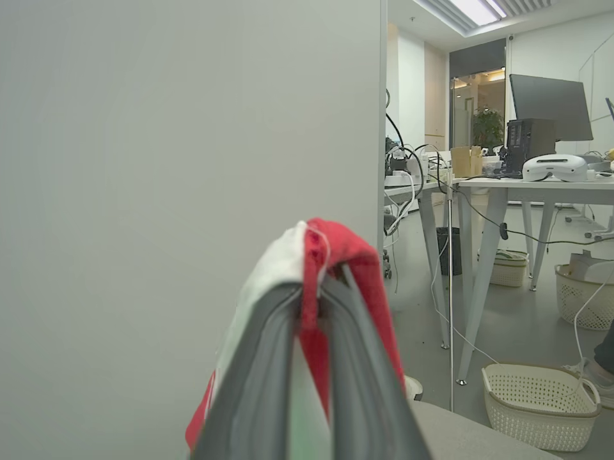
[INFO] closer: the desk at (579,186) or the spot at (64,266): the spot at (64,266)
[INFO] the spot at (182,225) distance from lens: 17.3 inches
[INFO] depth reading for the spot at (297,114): 21.3 inches
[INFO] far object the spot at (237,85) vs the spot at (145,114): the spot at (237,85)
